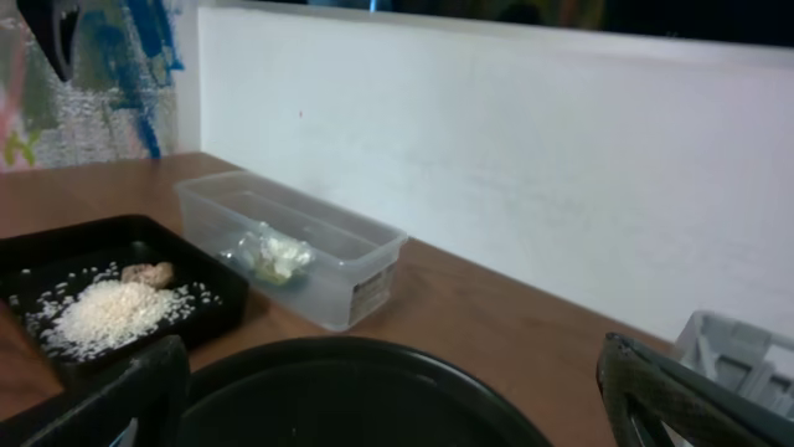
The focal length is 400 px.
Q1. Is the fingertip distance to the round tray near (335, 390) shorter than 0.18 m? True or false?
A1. false

